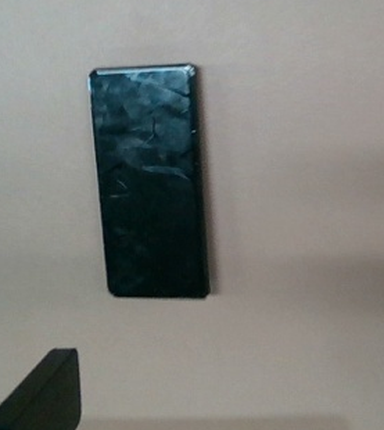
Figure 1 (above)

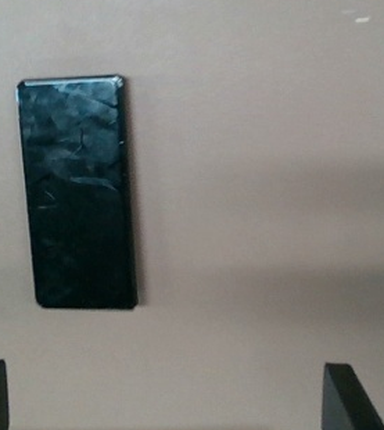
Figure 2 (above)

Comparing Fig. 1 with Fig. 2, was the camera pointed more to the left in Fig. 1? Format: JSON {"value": "yes"}
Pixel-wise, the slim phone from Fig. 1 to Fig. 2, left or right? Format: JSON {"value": "left"}
